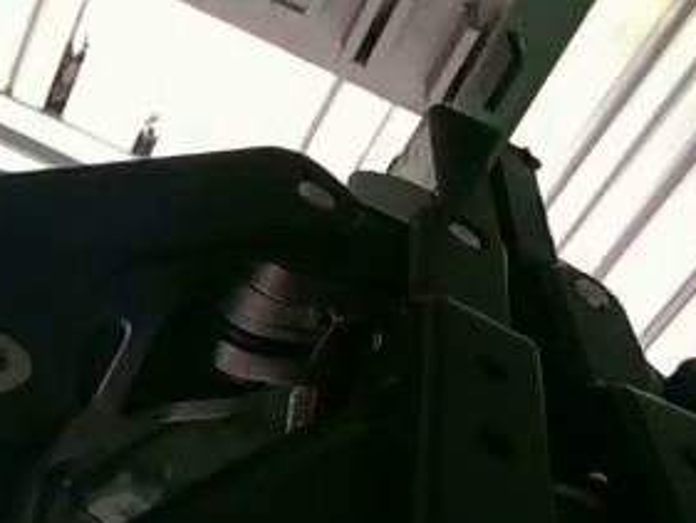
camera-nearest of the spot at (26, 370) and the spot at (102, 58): The spot at (26, 370)
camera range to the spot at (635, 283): 431 millimeters
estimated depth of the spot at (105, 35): 394 millimeters
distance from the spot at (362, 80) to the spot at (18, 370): 315 millimeters
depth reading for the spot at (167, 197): 105 millimeters
